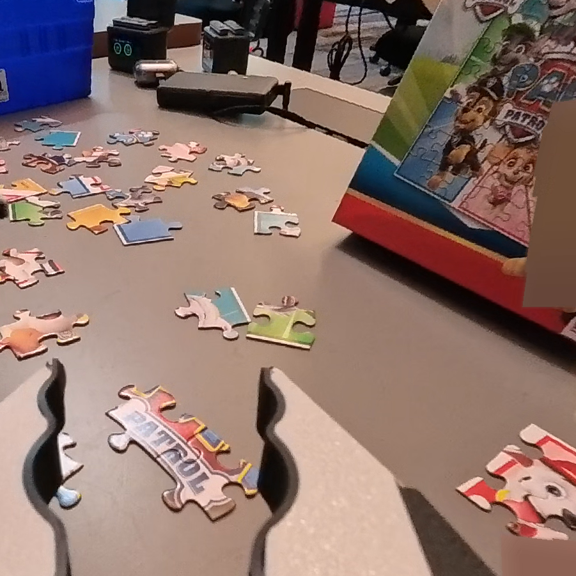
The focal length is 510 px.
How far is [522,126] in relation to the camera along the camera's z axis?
34.8cm

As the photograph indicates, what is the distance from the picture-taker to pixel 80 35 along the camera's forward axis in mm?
614

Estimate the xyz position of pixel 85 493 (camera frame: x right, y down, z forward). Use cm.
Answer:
(-8.3, 8.4, 18.9)

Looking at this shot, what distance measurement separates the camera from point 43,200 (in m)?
0.411

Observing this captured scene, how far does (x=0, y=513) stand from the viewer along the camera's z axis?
0.069 meters

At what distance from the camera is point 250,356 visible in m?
0.287

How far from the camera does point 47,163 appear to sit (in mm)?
475

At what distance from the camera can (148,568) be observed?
0.551ft

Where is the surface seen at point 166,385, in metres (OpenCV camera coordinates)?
(-0.063, 0.049, 0.255)

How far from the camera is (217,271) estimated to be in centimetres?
35.8

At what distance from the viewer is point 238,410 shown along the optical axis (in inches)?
9.83
